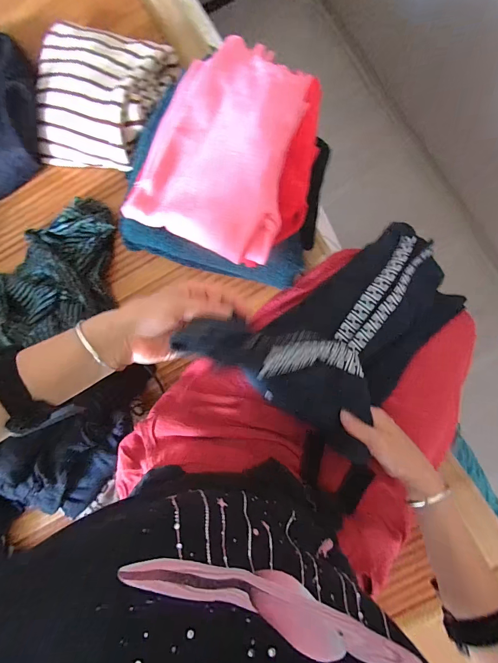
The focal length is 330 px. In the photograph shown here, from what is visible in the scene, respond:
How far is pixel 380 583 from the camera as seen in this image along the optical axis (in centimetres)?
43.3

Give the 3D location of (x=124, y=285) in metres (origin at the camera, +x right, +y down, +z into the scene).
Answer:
(-0.221, -0.081, 0.586)

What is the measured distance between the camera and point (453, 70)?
0.854m

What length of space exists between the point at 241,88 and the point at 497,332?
3.657ft

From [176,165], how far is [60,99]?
0.291m

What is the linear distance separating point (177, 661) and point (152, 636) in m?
0.016

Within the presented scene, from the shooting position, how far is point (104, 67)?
52.4 centimetres

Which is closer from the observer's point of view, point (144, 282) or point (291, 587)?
point (291, 587)

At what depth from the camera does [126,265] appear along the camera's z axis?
58.7 centimetres

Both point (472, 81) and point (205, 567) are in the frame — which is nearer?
point (205, 567)

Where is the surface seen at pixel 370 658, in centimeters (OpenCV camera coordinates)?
(7.5, 20.1, 20.2)

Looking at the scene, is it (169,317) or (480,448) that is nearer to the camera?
(169,317)

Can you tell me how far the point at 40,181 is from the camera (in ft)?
1.966

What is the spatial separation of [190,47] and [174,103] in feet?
0.778

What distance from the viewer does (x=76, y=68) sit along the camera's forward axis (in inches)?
20.89

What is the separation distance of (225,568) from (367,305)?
14.12 inches

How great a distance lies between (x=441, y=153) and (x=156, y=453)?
1.135m

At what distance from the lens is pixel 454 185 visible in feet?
3.282

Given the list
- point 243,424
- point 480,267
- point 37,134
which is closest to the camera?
point 243,424

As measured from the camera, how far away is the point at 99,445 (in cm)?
50.8

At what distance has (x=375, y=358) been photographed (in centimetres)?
47.3

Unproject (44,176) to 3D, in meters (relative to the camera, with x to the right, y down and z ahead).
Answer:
(-0.372, -0.283, 0.598)

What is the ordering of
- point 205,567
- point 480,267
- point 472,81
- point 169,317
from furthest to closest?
point 480,267 → point 472,81 → point 169,317 → point 205,567
